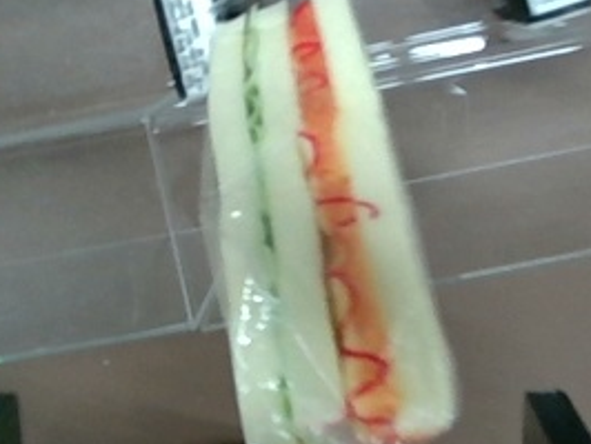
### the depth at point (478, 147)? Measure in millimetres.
The depth is 432mm.

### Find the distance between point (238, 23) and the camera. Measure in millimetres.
Depth: 280mm.

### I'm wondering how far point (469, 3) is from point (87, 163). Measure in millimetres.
Roughly 212mm in a straight line.

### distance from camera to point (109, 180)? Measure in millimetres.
It's about 448mm away.

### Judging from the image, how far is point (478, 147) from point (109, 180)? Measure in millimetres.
About 190mm apart.

